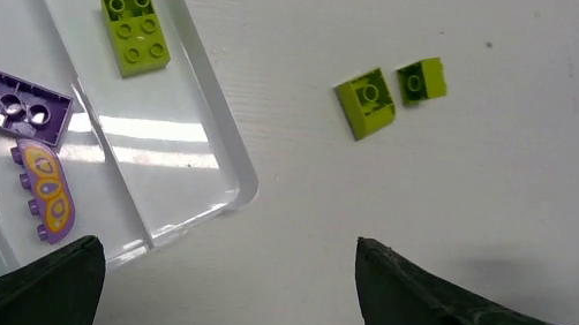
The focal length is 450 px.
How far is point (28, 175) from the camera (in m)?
0.257
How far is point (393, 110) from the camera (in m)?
0.360
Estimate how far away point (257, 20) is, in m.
0.342
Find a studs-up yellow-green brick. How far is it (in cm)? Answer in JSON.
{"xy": [130, 19], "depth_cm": 28.8}
